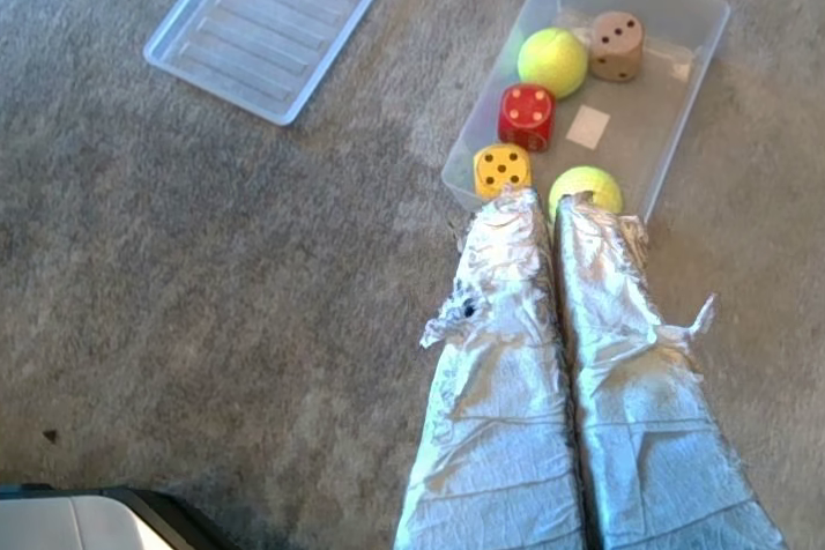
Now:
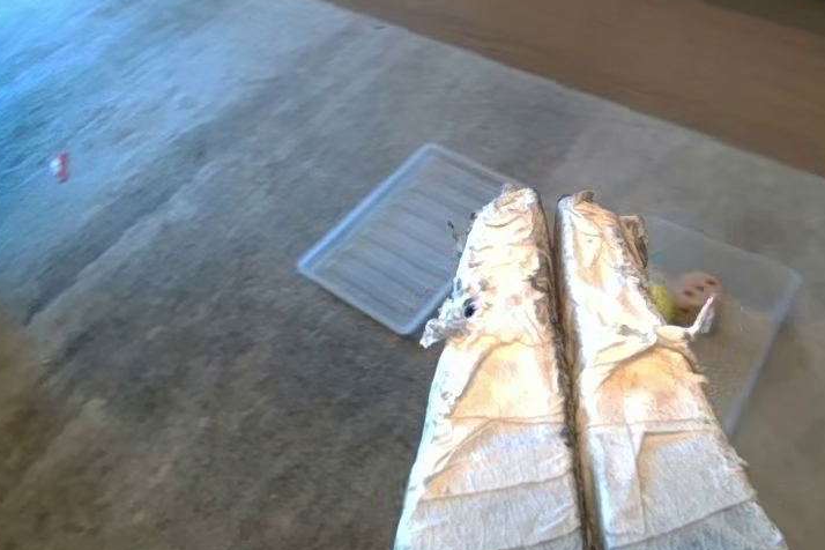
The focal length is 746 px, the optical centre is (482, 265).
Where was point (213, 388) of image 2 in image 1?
[76, 217]
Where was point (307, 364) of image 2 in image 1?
[180, 174]
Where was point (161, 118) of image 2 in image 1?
out of view
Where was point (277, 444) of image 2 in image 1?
[164, 270]
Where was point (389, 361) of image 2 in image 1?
[273, 157]
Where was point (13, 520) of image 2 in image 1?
out of view
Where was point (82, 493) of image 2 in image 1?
out of view
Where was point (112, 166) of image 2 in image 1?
out of view
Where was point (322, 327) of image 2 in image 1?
[189, 128]
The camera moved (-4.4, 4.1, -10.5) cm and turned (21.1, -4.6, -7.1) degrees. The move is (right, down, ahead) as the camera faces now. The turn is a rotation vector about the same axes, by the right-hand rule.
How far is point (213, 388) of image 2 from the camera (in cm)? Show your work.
Match in image 1: (76, 217)
Lens distortion: small
With the camera's turn undone = (76, 217) rotated by (-21.1, 4.6, 7.1) degrees = (131, 447)
Shift in x = 131 − 213 = -82 px
Pixels from centre = 131 − 482 = -351 px
Depth = (focal length × move right − pixels from centre × move ahead) / shift = (746 × (-4.4) − (-351) × (-10.5)) / (-82) = (-3282.4 − 3685.5) / (-82) = -6967.9 / (-82) = 85.0 cm
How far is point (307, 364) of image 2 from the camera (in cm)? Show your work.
Match in image 1: (180, 174)
Lens distortion: small
With the camera's turn undone = (180, 174) rotated by (-21.1, 4.6, 7.1) degrees = (240, 418)
Shift in x = 240 − 307 = -67 px
Pixels from centre = 240 − 482 = -242 px
Depth = (focal length × move right − pixels from centre × move ahead) / shift = (746 × (-4.4) − (-242) × (-10.5)) / (-67) = (-3282.4 − 2541) / (-67) = -5823.4 / (-67) = 86.9 cm
